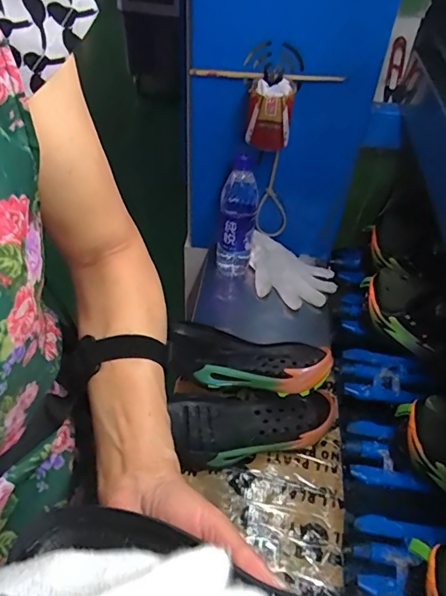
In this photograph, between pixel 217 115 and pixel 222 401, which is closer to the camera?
pixel 222 401

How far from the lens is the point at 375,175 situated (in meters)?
0.804

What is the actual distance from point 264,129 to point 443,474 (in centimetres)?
52.5

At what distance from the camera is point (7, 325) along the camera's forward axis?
0.233 metres

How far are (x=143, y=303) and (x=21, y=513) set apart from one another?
0.178m

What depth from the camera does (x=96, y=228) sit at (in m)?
0.360

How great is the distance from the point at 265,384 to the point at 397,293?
0.948ft

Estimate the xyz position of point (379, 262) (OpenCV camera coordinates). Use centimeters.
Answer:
(29.5, -6.6, 88.2)

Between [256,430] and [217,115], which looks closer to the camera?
[256,430]

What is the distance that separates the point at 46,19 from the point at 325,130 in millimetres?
657

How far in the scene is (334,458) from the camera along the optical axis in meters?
0.627

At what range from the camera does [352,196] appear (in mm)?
850

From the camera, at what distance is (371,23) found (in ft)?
2.266

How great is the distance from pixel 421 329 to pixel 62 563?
68.0cm

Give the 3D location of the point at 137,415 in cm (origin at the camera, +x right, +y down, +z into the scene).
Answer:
(-6.1, 8.4, 33.3)

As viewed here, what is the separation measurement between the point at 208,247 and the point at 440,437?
20.24 inches

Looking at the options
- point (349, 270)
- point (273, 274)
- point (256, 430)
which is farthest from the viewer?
point (349, 270)

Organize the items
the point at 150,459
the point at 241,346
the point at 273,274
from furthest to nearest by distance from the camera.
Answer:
the point at 273,274, the point at 241,346, the point at 150,459

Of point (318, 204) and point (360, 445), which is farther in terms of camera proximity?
point (318, 204)

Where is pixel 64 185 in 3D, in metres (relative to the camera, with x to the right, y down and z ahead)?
(-0.107, -0.076, 0.316)

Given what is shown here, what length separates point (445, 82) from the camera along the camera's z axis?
615mm

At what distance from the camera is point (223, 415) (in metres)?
0.645

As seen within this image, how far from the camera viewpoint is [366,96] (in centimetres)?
73.0
